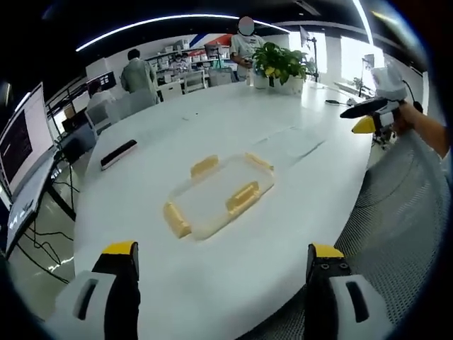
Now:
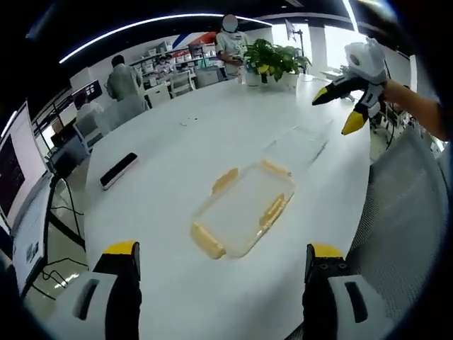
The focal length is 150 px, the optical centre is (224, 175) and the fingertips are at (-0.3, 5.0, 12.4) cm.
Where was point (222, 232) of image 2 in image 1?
[191, 213]
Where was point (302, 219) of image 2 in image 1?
[276, 211]
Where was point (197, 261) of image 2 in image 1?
[164, 239]
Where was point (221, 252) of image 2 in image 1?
[185, 230]
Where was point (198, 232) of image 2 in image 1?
[169, 210]
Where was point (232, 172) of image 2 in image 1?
[211, 158]
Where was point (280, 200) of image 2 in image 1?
[252, 188]
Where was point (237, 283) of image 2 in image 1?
[198, 265]
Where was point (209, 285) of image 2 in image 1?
[169, 261]
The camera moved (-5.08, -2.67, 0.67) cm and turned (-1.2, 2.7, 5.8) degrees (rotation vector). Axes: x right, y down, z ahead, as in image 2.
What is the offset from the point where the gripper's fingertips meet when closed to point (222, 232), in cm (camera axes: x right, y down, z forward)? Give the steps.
Match in image 1: (191, 213)
Lens distortion: small
Without the rotation = (191, 213) rotated by (1.2, -2.7, -5.8) degrees = (188, 214)
Shift in x = 188 - 222 = -34 px
Pixels from centre = 188 - 224 = -36 px
Depth = (focal length · move right - pixels from centre · move ahead) / shift = (150 · (-5.08) - (-36) · 0.67) / (-34) = (-762 - (-24.12)) / (-34) = -737.88 / (-34) = 21.7 cm
Right of the camera ≈ -0.3 cm
Down from the camera ≈ 8.8 cm
From the fingertips = (right, down, depth) - fingertips = (-0.3, 8.8, 21.7) - (-0.3, 5.0, 12.4) = (0.0, 3.8, 9.3) cm
Would closing now pinch that exact spot? no
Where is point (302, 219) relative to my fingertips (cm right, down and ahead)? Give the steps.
Match in image 1: (276, 211)
Lens distortion: too large to triangulate
Estimated depth ≈ 20.8 cm
Right of the camera ≈ 12.4 cm
Down from the camera ≈ 7.0 cm
From the fingertips = (right, down, depth) - fingertips = (12.4, 7.0, 20.8) - (-0.3, 5.0, 12.4) = (12.7, 2.0, 8.4) cm
Would closing now pinch that exact spot? no
